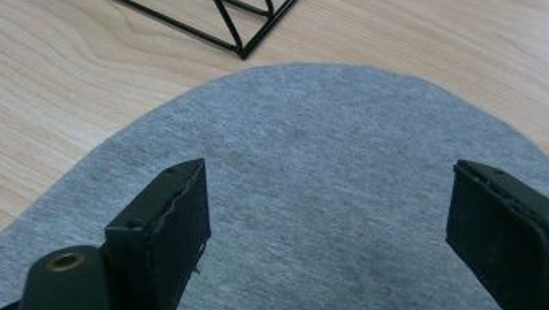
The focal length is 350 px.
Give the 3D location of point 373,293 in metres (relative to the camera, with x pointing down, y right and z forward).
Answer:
(0.052, 0.038, 0.130)

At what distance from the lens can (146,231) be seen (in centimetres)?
6.4

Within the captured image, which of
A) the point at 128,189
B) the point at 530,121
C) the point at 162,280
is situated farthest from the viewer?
the point at 530,121

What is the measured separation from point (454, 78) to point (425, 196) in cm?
8.0

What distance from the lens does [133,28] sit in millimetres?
207

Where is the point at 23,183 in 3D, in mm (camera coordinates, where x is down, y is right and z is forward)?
(12, -108, 158)

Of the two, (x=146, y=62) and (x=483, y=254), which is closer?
(x=483, y=254)

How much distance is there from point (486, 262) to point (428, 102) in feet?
0.358

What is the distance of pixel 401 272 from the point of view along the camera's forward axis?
0.435 ft

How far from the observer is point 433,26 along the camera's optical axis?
8.17 inches

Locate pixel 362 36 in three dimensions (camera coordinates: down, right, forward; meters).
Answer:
(-0.070, 0.052, 0.203)

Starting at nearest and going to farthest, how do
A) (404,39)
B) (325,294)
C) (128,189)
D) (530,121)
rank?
(325,294) → (128,189) → (530,121) → (404,39)

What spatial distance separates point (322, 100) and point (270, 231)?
70 millimetres

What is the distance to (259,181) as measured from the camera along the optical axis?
153mm

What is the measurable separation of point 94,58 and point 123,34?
22mm

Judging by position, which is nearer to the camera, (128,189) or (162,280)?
(162,280)

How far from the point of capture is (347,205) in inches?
5.79

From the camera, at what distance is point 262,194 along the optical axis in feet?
0.495

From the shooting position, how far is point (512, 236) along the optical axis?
0.226ft

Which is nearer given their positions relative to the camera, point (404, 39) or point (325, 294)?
point (325, 294)

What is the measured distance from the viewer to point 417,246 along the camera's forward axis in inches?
5.41

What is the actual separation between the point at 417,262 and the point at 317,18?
0.149 meters

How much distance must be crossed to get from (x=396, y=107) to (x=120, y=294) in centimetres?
14.5
